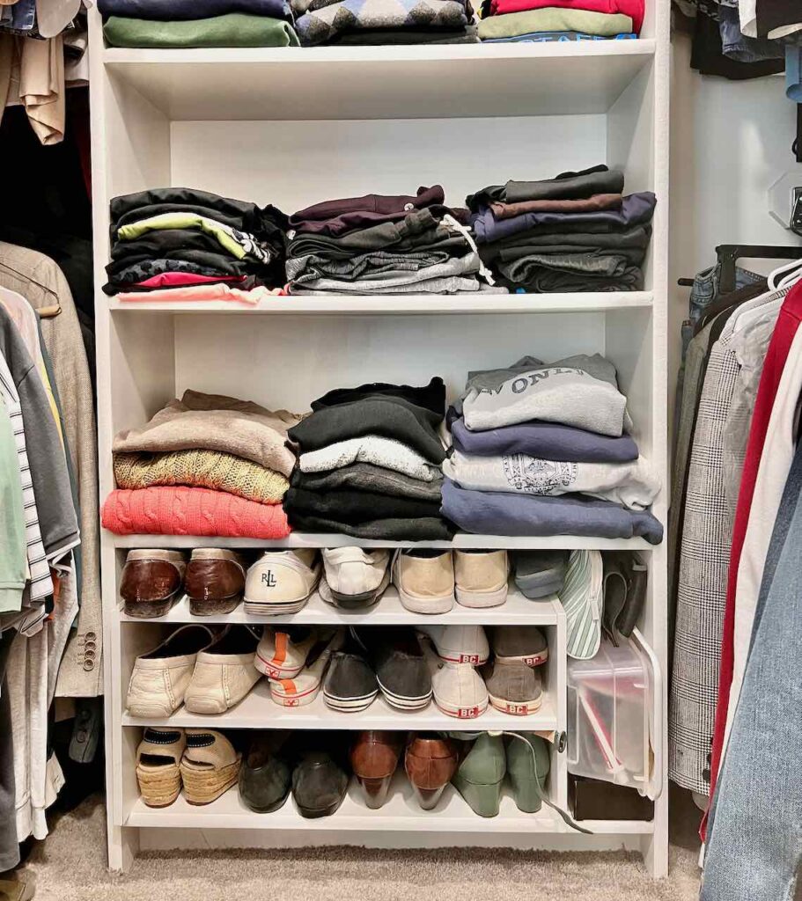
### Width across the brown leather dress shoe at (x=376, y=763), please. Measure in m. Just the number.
0.07

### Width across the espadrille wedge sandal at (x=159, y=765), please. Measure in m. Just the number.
0.07

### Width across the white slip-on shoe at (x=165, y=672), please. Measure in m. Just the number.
0.08

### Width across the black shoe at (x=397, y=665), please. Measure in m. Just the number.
0.08

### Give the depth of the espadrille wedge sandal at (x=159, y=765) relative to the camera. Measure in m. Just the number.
1.72

